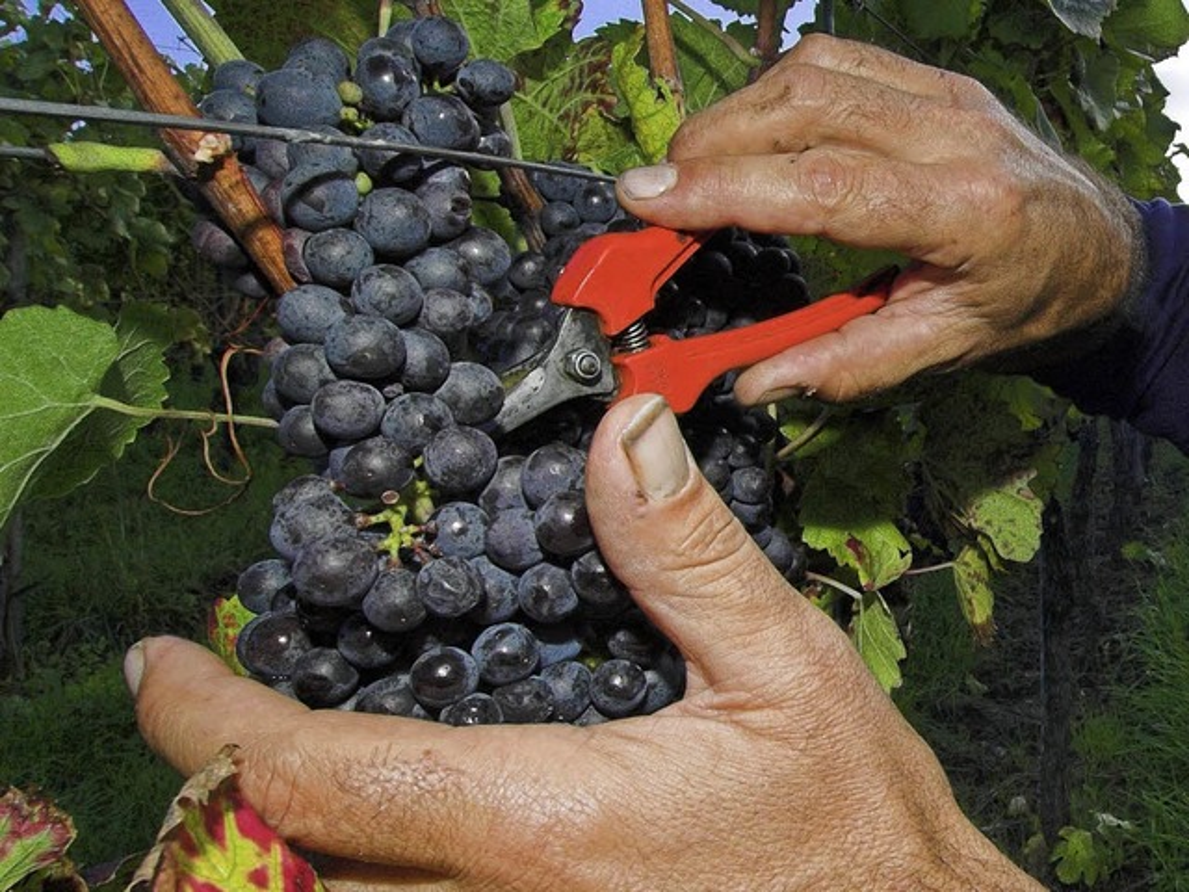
[INFO] lens-to-grape cluster near (424, 396) distance: 15.5 in.
[INFO] the grape cluster near (424, 396) aperture needed: 4.5 in.
[INFO] width of the dark purple grape near (335, 571): 0.6 in.
[INFO] lens-to-dark purple grape near (335, 571) distance: 15.2 in.
